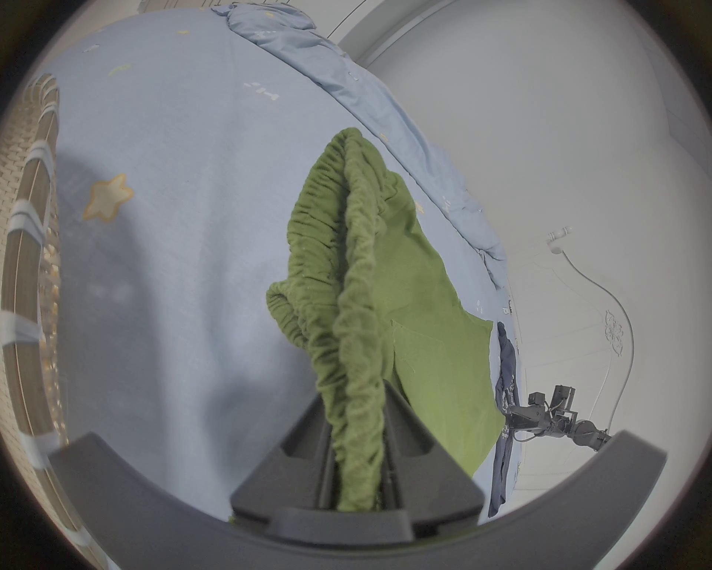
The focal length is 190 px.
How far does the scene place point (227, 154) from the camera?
120 millimetres

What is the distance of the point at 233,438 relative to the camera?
0.075 metres

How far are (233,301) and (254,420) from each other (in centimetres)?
7.0

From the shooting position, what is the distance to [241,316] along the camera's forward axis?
0.335 ft

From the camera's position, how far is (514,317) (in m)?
0.911

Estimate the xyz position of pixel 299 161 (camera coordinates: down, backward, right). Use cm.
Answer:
(-12.9, -17.4, -5.9)

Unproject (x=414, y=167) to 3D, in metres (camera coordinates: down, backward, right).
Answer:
(-0.289, -0.414, 0.143)

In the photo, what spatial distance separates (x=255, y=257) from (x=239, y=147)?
0.109m

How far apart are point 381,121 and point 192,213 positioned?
0.452 metres

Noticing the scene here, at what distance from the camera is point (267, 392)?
0.321ft

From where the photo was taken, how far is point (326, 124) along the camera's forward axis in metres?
0.235

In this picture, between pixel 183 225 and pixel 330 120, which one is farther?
pixel 330 120

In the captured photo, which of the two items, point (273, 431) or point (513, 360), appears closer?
point (273, 431)

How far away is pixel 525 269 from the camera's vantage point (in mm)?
983

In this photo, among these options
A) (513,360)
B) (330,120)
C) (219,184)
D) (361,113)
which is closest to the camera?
(219,184)

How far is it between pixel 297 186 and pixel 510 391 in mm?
865

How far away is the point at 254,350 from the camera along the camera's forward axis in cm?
10.1

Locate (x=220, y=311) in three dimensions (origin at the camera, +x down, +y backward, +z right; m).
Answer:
(0.015, -0.095, -0.078)

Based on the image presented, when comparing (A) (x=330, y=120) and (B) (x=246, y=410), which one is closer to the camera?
(B) (x=246, y=410)

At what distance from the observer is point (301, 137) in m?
0.187

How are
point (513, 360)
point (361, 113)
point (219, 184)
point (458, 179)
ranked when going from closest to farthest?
point (219, 184) → point (361, 113) → point (513, 360) → point (458, 179)

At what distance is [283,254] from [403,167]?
1.303ft

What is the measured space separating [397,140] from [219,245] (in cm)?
46.3
